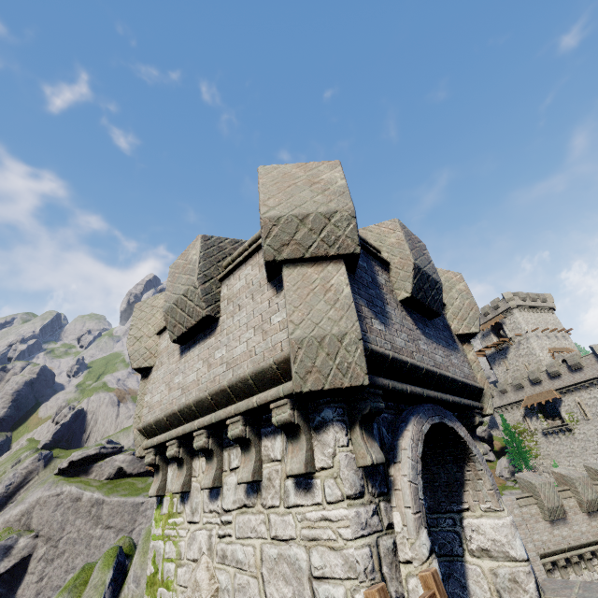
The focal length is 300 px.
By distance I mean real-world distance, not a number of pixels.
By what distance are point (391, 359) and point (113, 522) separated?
58.6 metres

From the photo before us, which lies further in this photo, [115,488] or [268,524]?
[115,488]

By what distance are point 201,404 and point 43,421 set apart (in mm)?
99423

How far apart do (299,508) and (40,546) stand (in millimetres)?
64752

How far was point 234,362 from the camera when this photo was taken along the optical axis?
4.57 meters

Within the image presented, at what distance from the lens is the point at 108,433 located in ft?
240

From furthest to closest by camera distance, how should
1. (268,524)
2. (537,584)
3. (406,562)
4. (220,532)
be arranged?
(537,584), (220,532), (268,524), (406,562)

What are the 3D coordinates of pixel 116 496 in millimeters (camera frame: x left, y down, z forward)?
(28351, 30672, 46406)

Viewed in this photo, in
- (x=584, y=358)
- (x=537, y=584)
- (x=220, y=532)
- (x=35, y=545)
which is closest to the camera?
(x=220, y=532)

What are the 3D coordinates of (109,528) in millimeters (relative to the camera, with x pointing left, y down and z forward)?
(27606, 33469, 43625)

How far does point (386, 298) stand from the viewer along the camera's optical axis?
5152 millimetres

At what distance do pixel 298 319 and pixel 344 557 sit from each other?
2.50 meters

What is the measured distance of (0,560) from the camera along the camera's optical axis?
4084cm

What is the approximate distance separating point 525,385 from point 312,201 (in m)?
56.8

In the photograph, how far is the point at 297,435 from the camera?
3.72m

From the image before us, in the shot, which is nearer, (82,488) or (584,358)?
(584,358)

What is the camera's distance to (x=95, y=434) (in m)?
73.1

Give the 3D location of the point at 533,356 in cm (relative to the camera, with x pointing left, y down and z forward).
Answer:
(-4012, 985, 5125)

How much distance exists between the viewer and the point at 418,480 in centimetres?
378

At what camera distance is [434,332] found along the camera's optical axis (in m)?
6.21

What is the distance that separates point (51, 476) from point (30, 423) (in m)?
36.1

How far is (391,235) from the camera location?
608 cm
